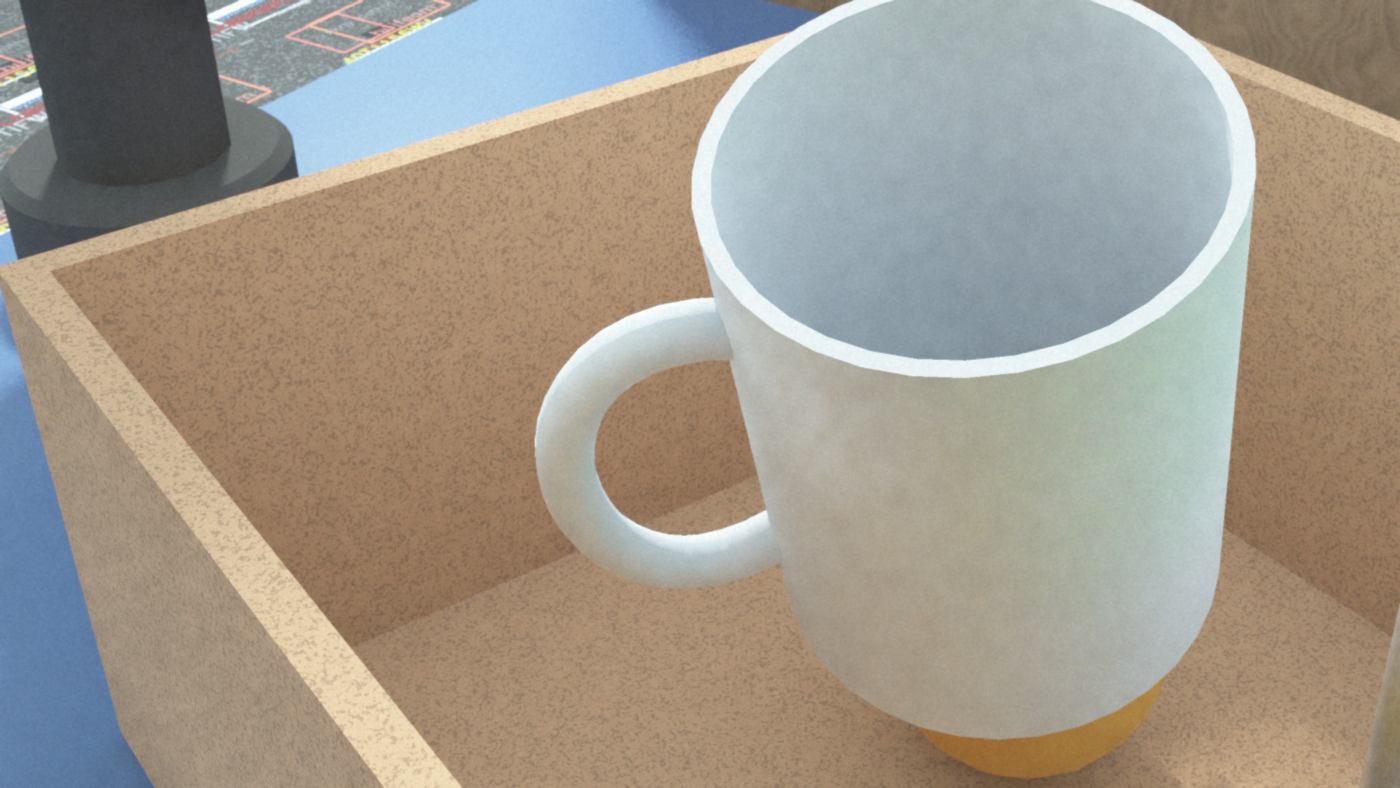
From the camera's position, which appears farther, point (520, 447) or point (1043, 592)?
point (520, 447)

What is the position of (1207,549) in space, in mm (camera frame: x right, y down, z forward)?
(89, 27, 328)

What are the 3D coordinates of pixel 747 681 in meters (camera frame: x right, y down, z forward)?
(0.011, 0.066, 0.425)

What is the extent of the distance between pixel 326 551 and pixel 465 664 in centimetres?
4.2

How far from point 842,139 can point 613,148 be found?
0.10 metres

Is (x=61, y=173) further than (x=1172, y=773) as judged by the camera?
Yes

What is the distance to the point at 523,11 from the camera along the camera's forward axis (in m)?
0.78

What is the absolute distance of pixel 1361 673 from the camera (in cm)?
42.1

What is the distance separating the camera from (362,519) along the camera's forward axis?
1.392 feet

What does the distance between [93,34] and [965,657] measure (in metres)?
0.35

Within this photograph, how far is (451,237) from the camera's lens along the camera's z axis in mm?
404

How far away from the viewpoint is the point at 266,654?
26.9 cm

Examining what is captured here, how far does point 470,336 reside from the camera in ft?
1.37

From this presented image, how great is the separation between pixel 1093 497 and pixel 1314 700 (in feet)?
0.52

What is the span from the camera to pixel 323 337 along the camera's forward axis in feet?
1.30

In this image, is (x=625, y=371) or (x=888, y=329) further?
(x=888, y=329)

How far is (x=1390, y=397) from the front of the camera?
1.338 ft
